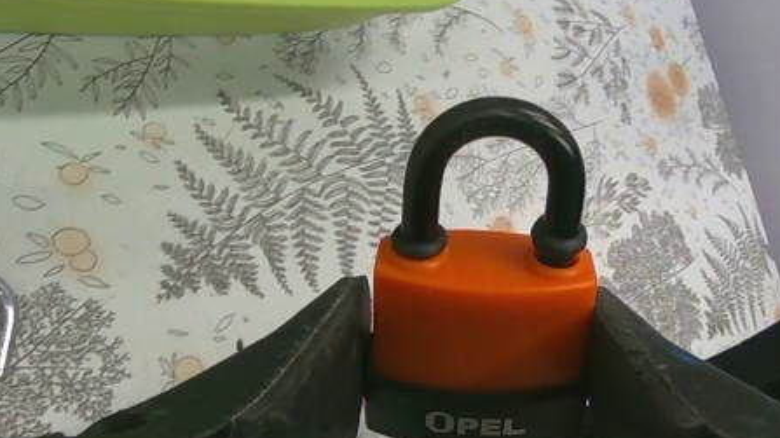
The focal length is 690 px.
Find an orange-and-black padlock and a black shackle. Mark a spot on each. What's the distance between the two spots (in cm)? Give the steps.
Orange-and-black padlock: pixel (482, 313), depth ≈ 12.2 cm
Black shackle: pixel (482, 117), depth ≈ 11.3 cm
Difference across the image ≈ 3.3 cm
Depth difference = 12.2 - 11.3 = 0.9 cm
Distance = √(difference across the image² + depth difference²) = √(3.3² + 0.9²) = 3.4 cm
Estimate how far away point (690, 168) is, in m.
0.55
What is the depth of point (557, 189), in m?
0.12
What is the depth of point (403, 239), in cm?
12.5
